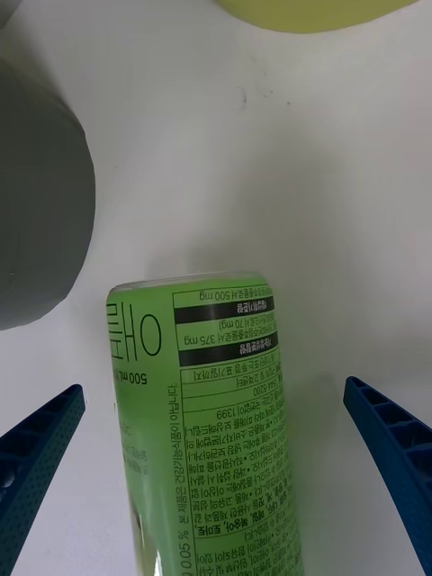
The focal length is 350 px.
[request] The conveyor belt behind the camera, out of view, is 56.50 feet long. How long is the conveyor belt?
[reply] 56.50 feet
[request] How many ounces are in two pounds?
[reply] There are 32 ounces in two pounds.
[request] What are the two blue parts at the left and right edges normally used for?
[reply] They are gripper fingers used for grasping and holding objects.
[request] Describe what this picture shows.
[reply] A green drink container with Korean text lies on a white surface between two blue gripper fingers, with a gray rounded object to the left and a yellow-green object at the top.
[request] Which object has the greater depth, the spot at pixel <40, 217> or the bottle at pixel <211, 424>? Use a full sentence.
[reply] Between the spot at pixel <40, 217> and the bottle at pixel <211, 424>, the more distant from the lens is the spot at pixel <40, 217>.
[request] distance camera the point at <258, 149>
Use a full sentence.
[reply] In camera coordinates, the point at <258, 149> has a depth of 15.9 centimetres.
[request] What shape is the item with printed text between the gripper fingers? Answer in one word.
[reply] Cylindrical
